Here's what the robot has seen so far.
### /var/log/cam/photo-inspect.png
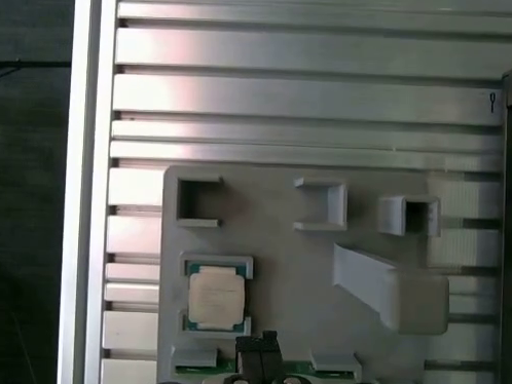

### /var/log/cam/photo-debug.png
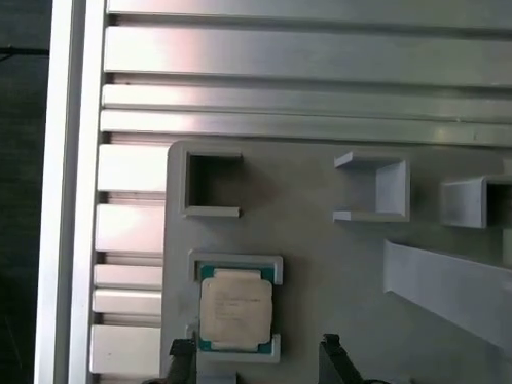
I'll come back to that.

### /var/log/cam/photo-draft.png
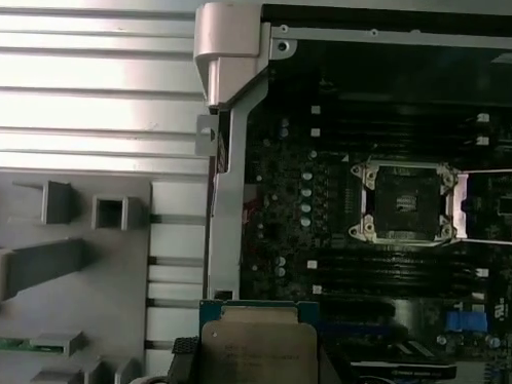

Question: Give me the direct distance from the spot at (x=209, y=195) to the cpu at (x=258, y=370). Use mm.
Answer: Roughly 232 mm in a straight line.

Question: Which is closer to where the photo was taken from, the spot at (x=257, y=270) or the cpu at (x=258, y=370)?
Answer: The cpu at (x=258, y=370) is nearer.

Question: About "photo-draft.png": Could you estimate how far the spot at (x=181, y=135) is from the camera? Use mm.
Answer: I'd say 391 mm.

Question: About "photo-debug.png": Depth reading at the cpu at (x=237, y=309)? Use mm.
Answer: It's roughly 244 mm from the lens.

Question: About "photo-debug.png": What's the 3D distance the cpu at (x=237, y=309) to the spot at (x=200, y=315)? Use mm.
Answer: Somewhere around 22 mm.

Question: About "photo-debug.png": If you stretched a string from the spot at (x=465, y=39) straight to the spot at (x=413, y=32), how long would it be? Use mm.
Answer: Somewhere around 35 mm.

